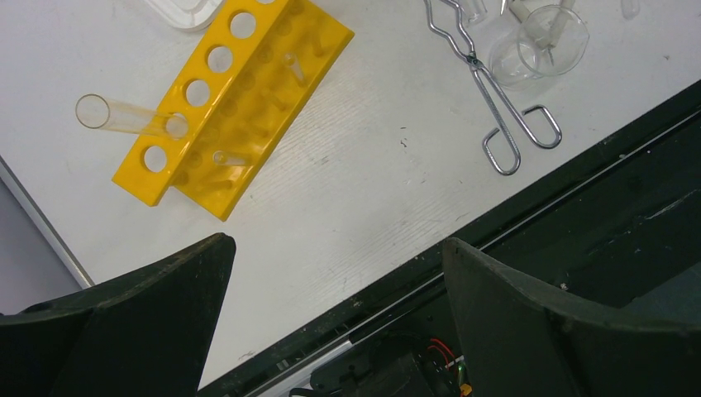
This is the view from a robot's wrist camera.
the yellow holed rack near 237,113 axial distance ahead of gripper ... 209 mm
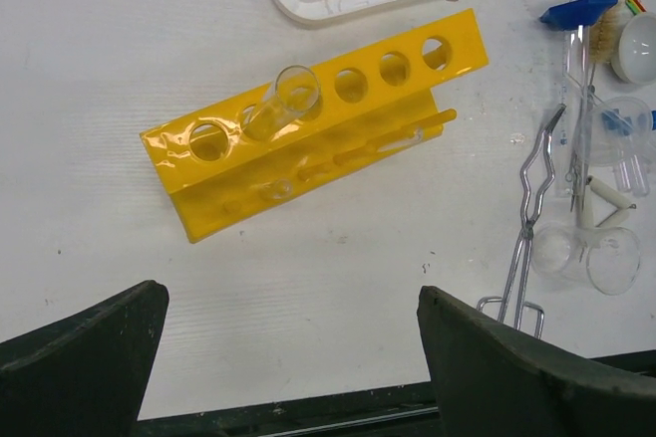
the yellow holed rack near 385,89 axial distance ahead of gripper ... 168 mm
